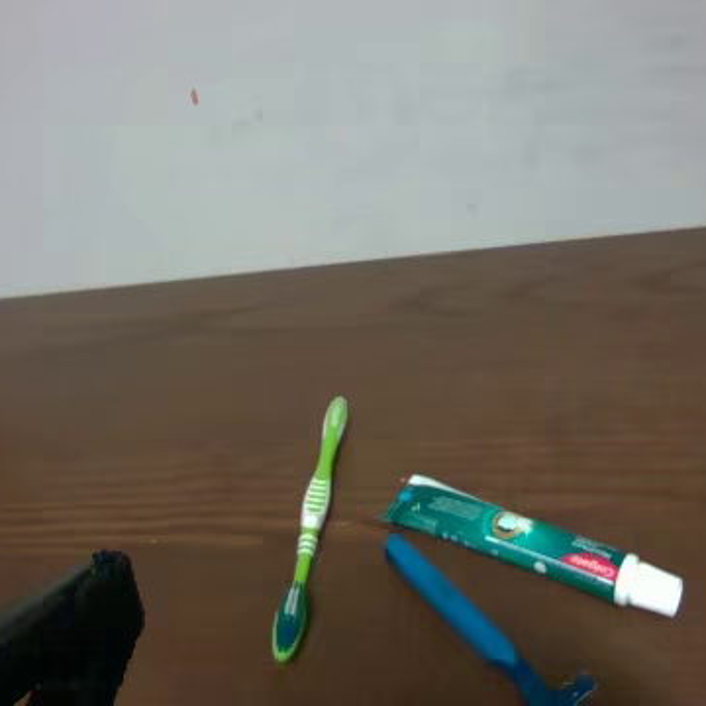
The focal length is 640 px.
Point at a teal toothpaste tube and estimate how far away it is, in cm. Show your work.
Position in the image: (434, 508)
Edges: (399, 495), (679, 598)
Apparent span = √((679 - 399)² + (598 - 495)²) = 298 px
Physical span ≈ 13.9 cm
Distance from the camera = focal length × physical span / apparent span = 640 × 13.9 / 298 = 29.9 cm
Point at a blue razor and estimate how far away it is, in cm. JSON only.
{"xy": [422, 575], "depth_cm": 28.1}
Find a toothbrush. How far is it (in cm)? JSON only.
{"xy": [291, 614], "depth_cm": 27.4}
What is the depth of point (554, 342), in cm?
45.7
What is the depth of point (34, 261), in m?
0.614
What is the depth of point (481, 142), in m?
0.552
